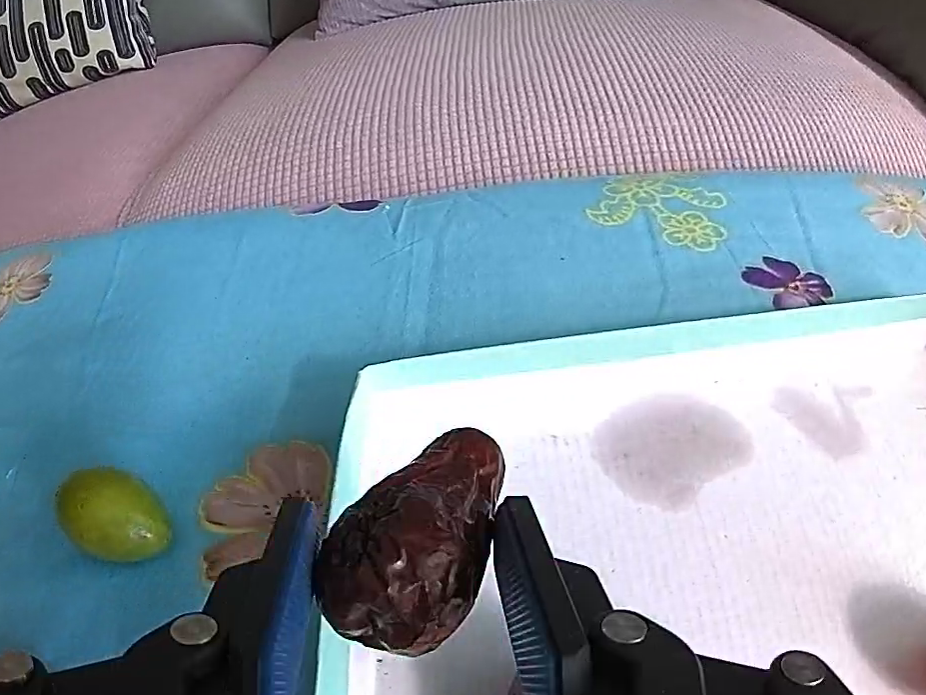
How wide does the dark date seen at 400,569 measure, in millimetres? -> 29 millimetres.
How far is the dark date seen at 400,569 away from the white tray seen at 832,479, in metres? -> 0.178 metres.
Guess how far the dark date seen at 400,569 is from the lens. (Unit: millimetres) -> 105 millimetres.
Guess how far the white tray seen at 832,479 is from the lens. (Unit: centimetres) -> 18.3 centimetres.
